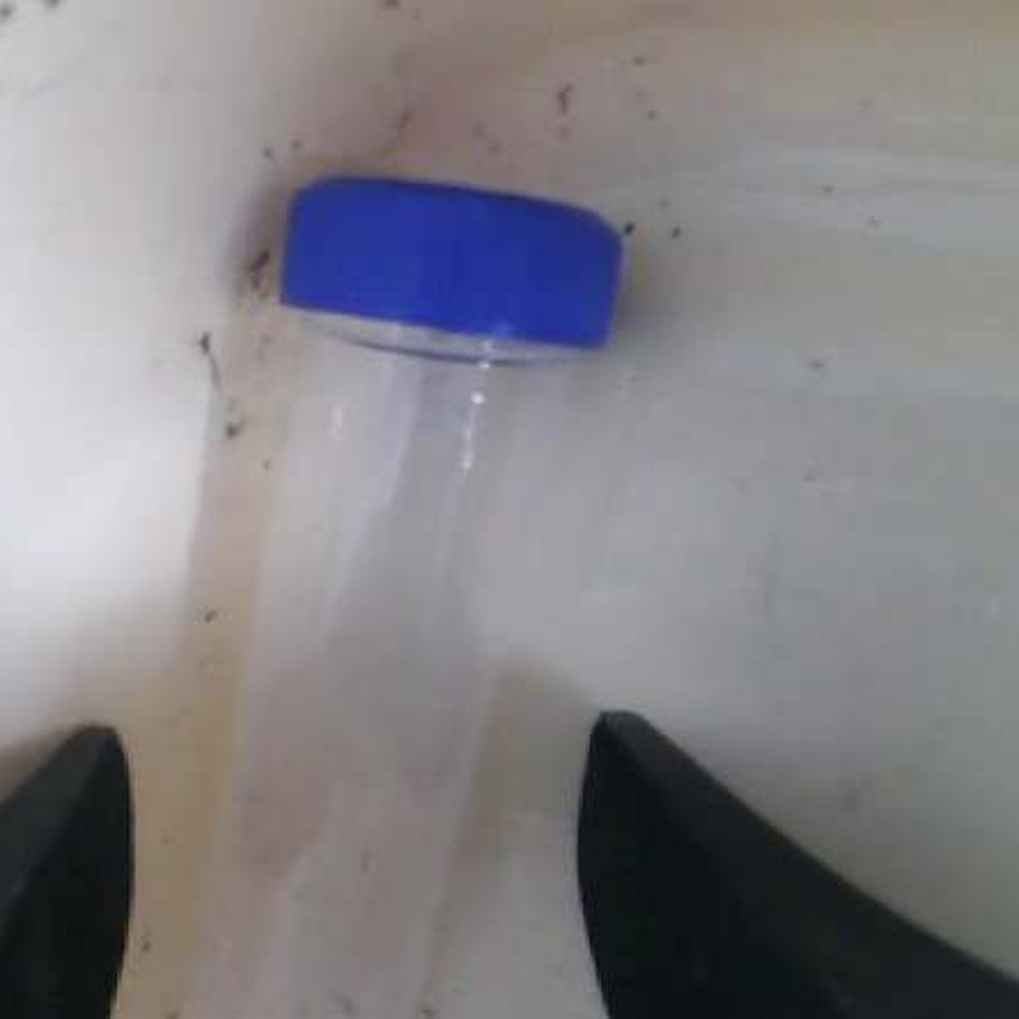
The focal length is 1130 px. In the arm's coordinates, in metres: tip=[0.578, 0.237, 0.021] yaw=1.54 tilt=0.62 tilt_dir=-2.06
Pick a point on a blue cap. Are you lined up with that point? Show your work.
Blue cap: at (444, 258)
Where the gripper would land, going straight down: (353, 800)
Error right in the picture ≈ 0.018 m
Error up in the picture ≈ 0.055 m
Picture right, in the arm's axes = (cos(yaw), sin(yaw)) = (cos(1.54), sin(1.54)) = (0.031, 1.000)
Picture up, in the arm's axes = (-sin(yaw), cos(yaw)) = (-1.000, 0.031)
Move = error right × picture right + error up × picture up = 0.018 × (0.031, 1.000) + 0.055 × (-1.000, 0.031) = (-0.054, 0.020) m
Goal = tip + move = (0.578, 0.237) + (-0.054, 0.020) = (0.524, 0.257) m
Distance to move = √((-0.054)² + 0.020²) = 0.058 m
Lined up (within 0.02 m)? 0.058 ≥ 0.02, so no
